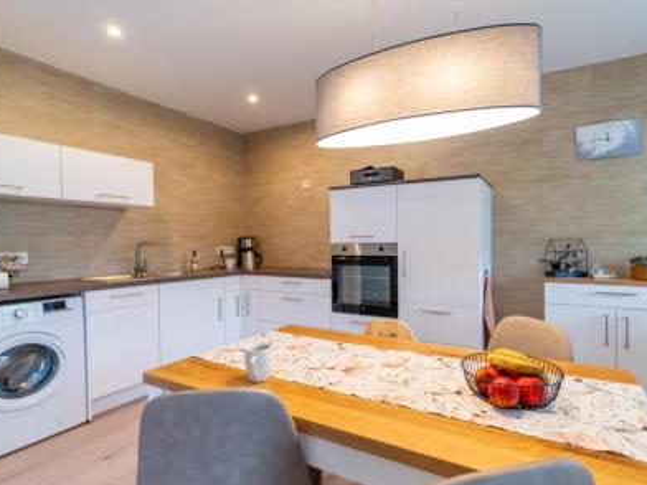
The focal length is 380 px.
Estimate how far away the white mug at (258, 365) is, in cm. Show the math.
Opposite edges: (257, 343), (258, 382)
True size ~ 12.3 cm
Size in pixels = sqrt((258 - 257)**2 + (382 - 343)**2) = 39 px
Depth = focal length * true size / size in pixels = 380 * 12.3 / 39 = 119.8 cm
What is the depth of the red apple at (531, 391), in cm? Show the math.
Opposite edges: (531, 376), (531, 407)
True size ~ 8.0 cm
Size in pixels = 407 - 376 = 31 px
Depth = focal length * true size / size in pixels = 380 * 8.0 / 31 = 98.1 cm
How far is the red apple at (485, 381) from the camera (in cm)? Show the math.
Opposite edges: (496, 369), (478, 393)
True size ~ 8.3 cm
Size in pixels = sqrt((496 - 478)**2 + (393 - 369)**2) = 30 px
Depth = focal length * true size / size in pixels = 380 * 8.3 / 30 = 105.1 cm
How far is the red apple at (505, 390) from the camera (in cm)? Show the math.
Opposite edges: (487, 392), (519, 392)
True size ~ 8.2 cm
Size in pixels = 519 - 487 = 32 px
Depth = focal length * true size / size in pixels = 380 * 8.2 / 32 = 97.4 cm
